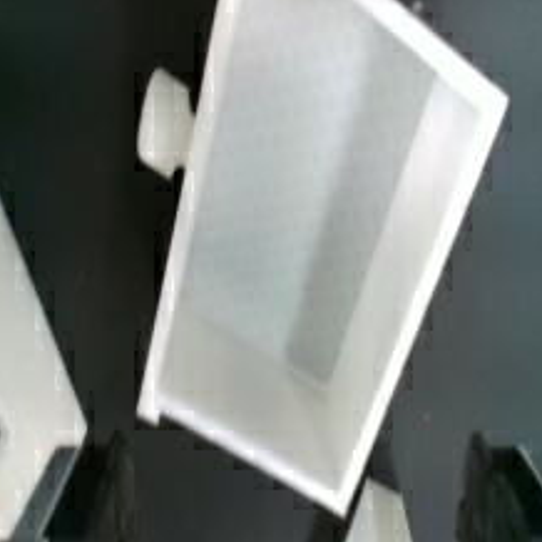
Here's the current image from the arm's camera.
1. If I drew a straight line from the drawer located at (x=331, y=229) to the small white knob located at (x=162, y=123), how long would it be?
76 millimeters
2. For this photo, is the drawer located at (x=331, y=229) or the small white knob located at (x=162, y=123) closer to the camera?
The small white knob
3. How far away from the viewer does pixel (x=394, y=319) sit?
146 millimeters
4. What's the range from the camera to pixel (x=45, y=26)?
153 millimeters
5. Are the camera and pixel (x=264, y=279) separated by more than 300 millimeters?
No
